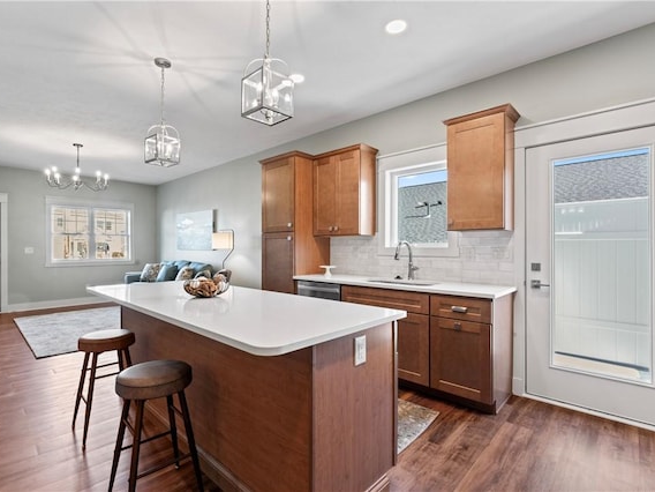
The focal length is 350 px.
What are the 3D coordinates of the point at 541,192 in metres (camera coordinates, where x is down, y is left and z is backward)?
(-0.44, -1.75, -2.92)

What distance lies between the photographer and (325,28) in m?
2.48

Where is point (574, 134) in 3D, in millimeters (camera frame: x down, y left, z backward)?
(-861, -1908, -2761)

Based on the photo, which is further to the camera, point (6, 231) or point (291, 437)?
point (6, 231)

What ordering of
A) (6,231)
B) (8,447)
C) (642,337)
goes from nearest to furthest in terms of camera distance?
(8,447) → (642,337) → (6,231)

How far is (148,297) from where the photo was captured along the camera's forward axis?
231 cm

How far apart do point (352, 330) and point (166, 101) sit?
341 cm

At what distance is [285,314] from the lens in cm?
178

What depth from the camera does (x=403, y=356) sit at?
121 inches

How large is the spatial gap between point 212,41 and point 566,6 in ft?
7.98

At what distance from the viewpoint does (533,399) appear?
9.59 ft

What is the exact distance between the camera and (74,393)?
293 centimetres

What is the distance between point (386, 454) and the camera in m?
1.83

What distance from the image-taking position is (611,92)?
265cm

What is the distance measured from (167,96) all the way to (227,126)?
0.99m

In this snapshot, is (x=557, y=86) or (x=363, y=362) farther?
(x=557, y=86)

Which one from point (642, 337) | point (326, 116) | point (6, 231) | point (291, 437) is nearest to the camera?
point (291, 437)

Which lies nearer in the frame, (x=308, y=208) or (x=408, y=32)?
(x=408, y=32)

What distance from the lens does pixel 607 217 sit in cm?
269

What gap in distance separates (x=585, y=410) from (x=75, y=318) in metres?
7.02

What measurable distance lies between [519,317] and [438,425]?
120 cm

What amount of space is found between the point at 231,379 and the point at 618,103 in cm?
325

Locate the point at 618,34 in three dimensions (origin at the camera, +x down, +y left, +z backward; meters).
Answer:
(-1.54, -2.12, -2.62)
